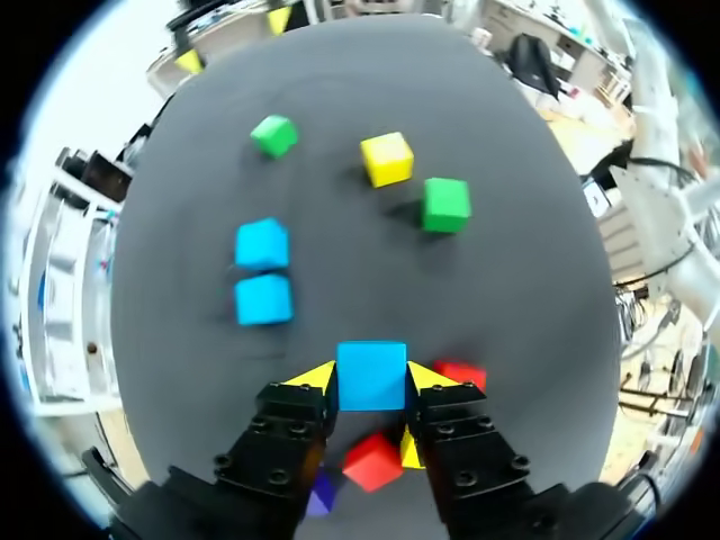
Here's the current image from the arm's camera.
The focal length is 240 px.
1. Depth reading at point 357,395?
Roughly 9.3 cm from the viewpoint.
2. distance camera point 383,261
The depth is 17.9 cm.
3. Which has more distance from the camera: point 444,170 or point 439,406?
That's point 444,170.
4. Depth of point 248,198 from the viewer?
Estimated at 20.0 cm.
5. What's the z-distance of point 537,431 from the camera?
I'd say 14.0 cm.
